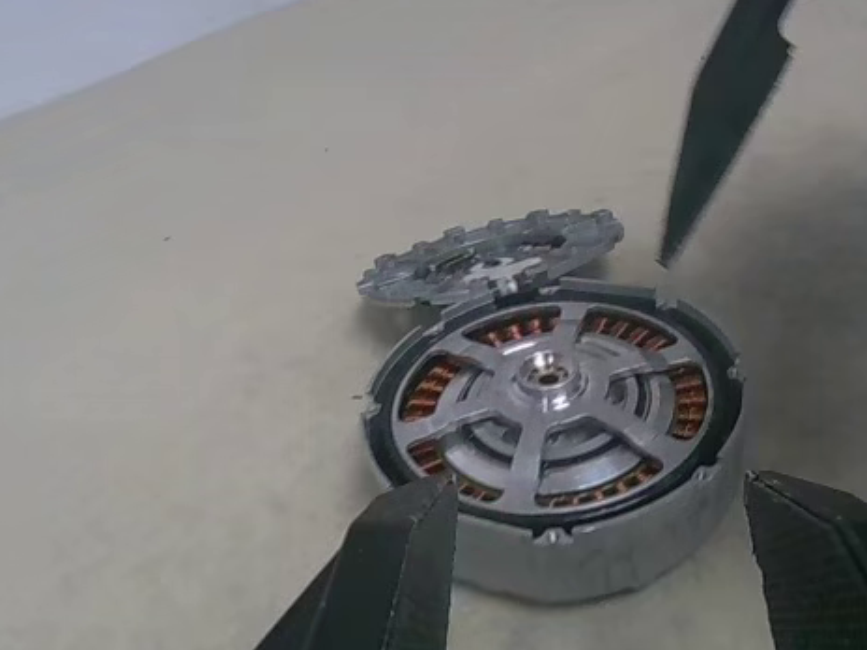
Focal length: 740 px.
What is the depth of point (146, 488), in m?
0.222
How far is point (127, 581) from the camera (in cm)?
19.6
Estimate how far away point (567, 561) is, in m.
0.158
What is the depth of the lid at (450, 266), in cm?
25.1
